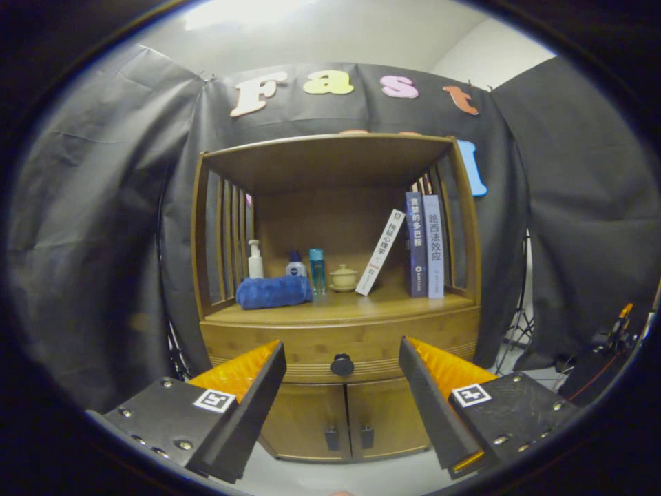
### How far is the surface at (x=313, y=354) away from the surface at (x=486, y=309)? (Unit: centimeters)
87.4 centimeters

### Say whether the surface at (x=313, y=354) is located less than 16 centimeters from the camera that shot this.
nope

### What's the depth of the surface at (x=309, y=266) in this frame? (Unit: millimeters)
732 millimeters

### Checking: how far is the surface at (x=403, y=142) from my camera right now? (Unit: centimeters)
42.0 centimeters

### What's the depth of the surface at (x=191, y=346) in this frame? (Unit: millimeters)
677 millimeters

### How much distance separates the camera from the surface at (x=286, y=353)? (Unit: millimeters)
352 millimeters

